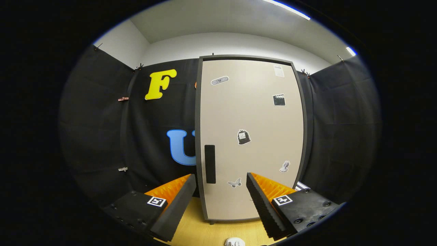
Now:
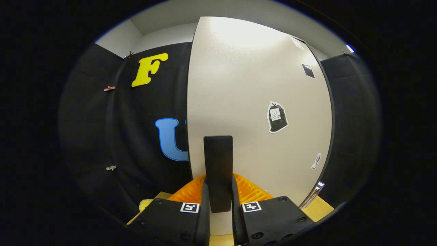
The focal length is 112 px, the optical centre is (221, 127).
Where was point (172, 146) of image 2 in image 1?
[181, 152]
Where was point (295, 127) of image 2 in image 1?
[263, 143]
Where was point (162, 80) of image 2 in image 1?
[172, 96]
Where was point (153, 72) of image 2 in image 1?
[164, 88]
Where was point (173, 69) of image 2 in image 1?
[182, 86]
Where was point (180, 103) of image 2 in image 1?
[188, 117]
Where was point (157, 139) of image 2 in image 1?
[168, 146]
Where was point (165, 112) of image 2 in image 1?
[175, 124]
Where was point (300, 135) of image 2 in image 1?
[267, 148]
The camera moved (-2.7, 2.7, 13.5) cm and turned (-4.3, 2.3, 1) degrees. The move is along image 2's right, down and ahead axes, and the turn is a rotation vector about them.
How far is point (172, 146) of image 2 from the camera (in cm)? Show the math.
Match in image 1: (181, 152)
Lens distortion: too large to triangulate
Depth by eye ≈ 58.4 cm
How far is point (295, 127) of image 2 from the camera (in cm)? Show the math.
Match in image 1: (263, 143)
Lens distortion: too large to triangulate
Depth by eye ≈ 17.1 cm
